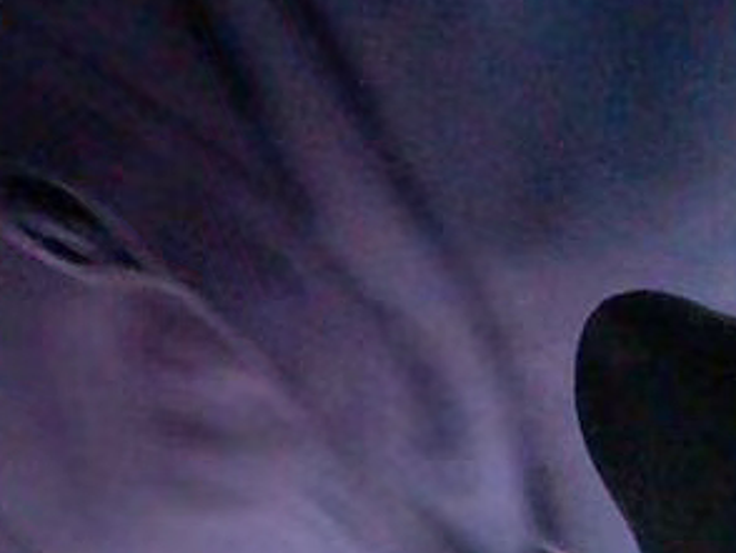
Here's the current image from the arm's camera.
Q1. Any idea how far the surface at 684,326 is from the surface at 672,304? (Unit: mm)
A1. around 6 mm

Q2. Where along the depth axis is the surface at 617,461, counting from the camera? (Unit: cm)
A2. around 9.9 cm

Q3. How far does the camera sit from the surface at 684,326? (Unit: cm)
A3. around 9.4 cm

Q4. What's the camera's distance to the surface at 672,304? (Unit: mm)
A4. around 100 mm

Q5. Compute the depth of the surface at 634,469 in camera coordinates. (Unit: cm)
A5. around 9.5 cm

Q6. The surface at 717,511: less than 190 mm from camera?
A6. yes

